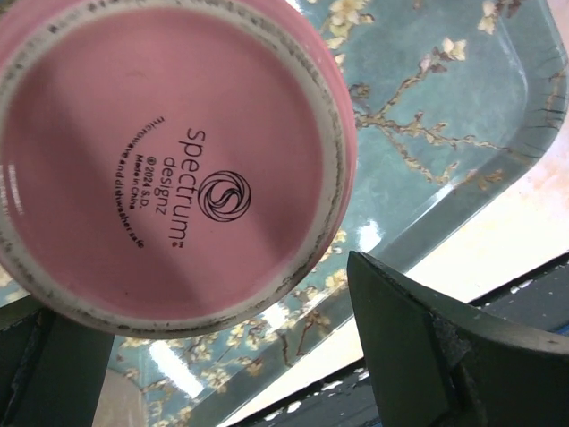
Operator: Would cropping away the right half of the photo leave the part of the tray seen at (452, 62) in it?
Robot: no
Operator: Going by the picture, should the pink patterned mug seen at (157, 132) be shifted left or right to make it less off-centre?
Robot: right
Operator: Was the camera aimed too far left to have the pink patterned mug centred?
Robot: no
